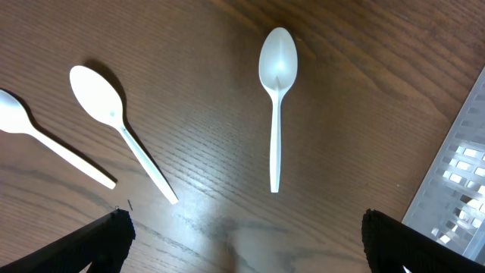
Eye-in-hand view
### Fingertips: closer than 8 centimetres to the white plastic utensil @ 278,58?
no

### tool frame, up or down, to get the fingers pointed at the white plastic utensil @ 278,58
up

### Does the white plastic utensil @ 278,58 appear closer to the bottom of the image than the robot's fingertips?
no

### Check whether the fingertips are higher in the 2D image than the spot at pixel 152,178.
no

